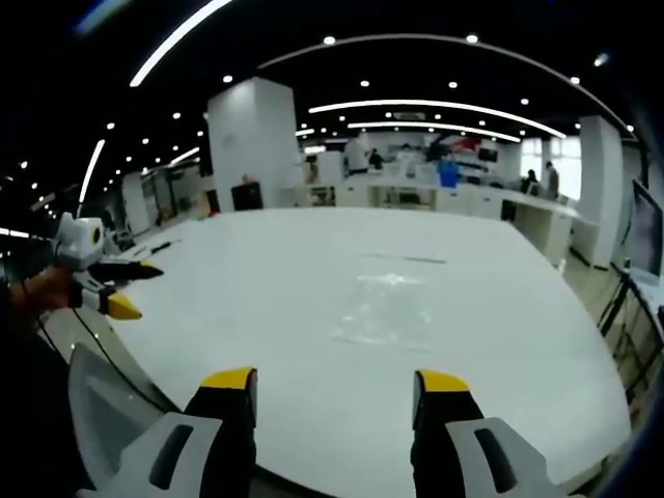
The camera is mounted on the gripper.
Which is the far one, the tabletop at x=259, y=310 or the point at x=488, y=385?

tabletop at x=259, y=310

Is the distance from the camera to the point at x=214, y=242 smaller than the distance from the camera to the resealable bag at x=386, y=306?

No.

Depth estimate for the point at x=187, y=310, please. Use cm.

43.6

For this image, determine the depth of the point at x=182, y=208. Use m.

4.085

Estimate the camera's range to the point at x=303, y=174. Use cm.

256.3

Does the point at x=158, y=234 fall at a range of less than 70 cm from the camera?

No.

